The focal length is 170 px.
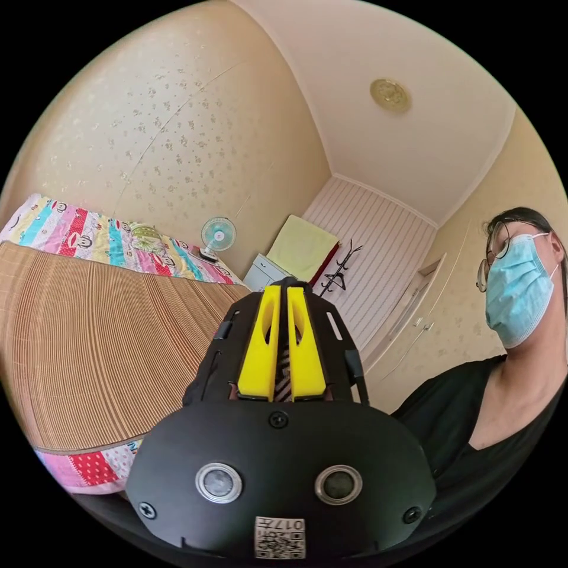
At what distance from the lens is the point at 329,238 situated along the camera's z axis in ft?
9.903

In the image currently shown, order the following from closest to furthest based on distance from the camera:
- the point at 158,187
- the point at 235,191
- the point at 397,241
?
1. the point at 158,187
2. the point at 235,191
3. the point at 397,241

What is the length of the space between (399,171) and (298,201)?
7.002 feet

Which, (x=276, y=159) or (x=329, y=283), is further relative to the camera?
(x=329, y=283)

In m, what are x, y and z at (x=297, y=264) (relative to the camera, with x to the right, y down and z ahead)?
(0.194, -0.516, 3.182)

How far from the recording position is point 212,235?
203.0cm

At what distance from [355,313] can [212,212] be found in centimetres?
300.1

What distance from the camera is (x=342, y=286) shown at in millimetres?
3123

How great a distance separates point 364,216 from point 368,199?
0.468 m

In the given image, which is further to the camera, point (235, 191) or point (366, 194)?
point (366, 194)

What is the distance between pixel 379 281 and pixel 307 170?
266.3 centimetres

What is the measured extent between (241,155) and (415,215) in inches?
137.56

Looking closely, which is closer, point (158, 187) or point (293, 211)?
point (158, 187)

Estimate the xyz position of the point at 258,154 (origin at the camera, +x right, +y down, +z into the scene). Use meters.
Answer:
(-0.436, -2.059, 1.998)

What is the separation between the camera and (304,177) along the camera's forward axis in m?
2.968

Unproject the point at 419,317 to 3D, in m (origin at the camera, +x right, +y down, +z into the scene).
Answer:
(1.597, 0.316, 1.632)

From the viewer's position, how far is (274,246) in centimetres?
338.9

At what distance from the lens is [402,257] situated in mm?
2784

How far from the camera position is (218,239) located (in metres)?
2.074

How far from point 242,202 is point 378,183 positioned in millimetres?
2834

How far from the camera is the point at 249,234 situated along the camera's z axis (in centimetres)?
292.0

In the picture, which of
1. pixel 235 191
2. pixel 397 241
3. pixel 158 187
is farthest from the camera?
pixel 397 241

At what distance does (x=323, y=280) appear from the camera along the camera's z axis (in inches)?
128.75
